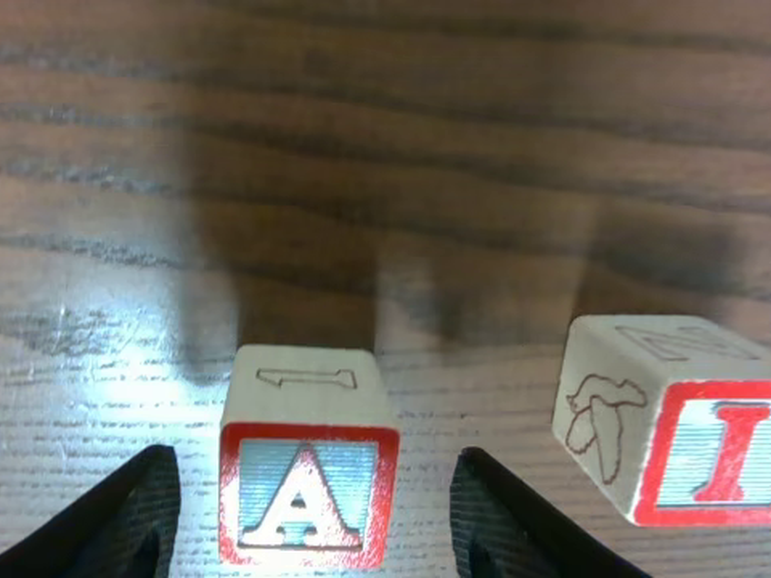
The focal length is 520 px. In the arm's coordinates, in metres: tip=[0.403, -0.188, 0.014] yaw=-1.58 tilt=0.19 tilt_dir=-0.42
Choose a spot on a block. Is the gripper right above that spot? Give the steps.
Block: at (307, 482)
Where the gripper would land: (305, 473)
Error right in the picture ≈ 0.000 m
Error up in the picture ≈ 0.005 m
Picture right, in the arm's axes = (cos(yaw), sin(yaw)) = (cos(-1.58), sin(-1.58)) = (-0.009, -1.000)
Picture up, in the arm's axes = (-sin(yaw), cos(yaw)) = (1.000, -0.009)
Move = error right × picture right + error up × picture up = 0.000 × (-0.009, -1.000) + 0.005 × (1.000, -0.009) = (0.005, 0.000) m
Target = tip + move = (0.403, -0.188) + (0.005, 0.000) = (0.408, -0.188) m
Distance to move = √(0.005² + 0.000²) = 0.005 m
Lined up (within 0.02 m)? 0.005 < 0.02, so yes
